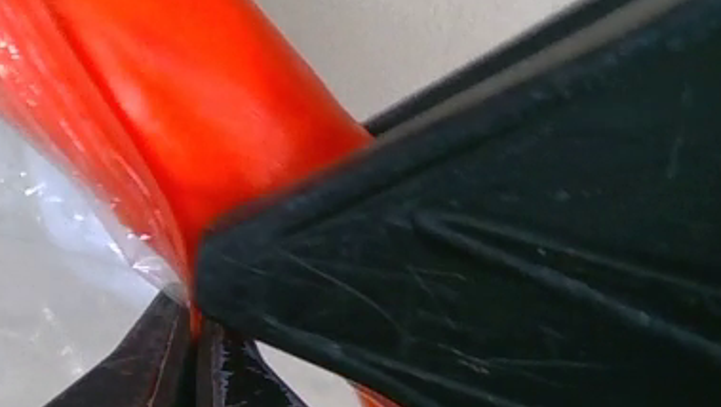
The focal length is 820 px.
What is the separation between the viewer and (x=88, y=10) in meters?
0.107

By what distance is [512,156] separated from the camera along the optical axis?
0.093 metres

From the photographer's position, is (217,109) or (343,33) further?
(343,33)

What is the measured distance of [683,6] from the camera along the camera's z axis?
0.078 m

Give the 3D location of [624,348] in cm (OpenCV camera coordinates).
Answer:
(2.8, 1.6, 9.6)

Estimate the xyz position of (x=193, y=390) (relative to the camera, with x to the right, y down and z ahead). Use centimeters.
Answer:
(-2.0, 2.2, 9.7)

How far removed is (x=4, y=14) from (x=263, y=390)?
0.061 metres

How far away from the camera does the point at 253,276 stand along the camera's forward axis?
11.1cm

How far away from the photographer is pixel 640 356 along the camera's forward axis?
9.5 centimetres

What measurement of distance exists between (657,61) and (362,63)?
25.2 centimetres

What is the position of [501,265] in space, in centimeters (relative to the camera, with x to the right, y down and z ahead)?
(1.6, 0.7, 9.7)

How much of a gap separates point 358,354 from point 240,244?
0.021 meters

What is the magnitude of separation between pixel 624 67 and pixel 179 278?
6.9 centimetres

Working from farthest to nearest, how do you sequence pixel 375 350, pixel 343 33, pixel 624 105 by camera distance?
pixel 343 33 > pixel 375 350 > pixel 624 105

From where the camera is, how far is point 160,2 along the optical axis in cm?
11.0

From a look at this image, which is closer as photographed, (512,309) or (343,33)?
(512,309)

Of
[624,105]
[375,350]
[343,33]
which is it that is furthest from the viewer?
[343,33]

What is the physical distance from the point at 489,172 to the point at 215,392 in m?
0.040

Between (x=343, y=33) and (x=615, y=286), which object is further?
(x=343, y=33)

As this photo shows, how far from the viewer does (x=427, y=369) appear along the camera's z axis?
106 millimetres

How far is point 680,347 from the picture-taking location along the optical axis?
0.306 feet

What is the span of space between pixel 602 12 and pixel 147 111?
0.191 ft

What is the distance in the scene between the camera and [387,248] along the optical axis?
0.336 ft
